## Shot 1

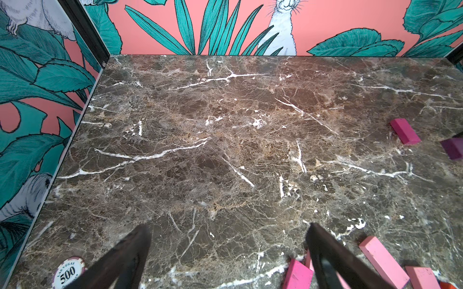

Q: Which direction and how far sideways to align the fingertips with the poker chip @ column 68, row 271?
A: Something like 9.0 in left.
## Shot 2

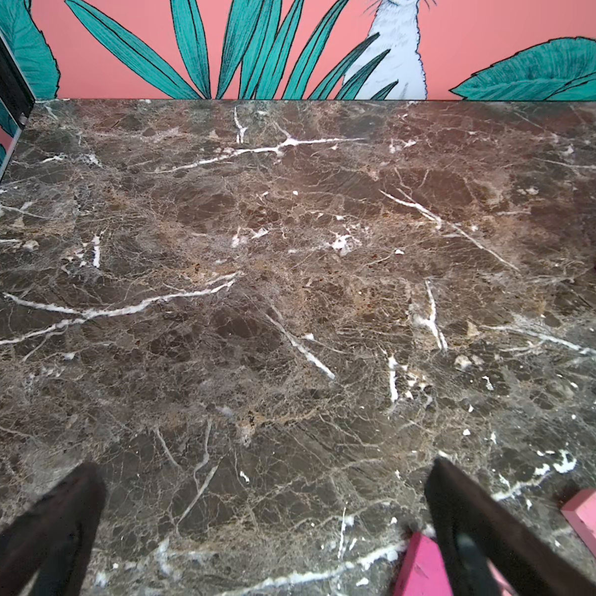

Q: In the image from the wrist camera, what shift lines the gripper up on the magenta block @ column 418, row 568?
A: I'd say 4.2 in right and 6.9 in down.
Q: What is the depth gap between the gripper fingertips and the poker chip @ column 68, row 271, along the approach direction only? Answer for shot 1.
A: The poker chip @ column 68, row 271 is 2.6 in ahead.
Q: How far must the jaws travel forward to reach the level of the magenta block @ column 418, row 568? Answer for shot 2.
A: 2.4 in from the fingertips.
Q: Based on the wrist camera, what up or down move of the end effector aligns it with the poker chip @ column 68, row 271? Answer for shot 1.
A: That's 7.0 in down, gripper frame.
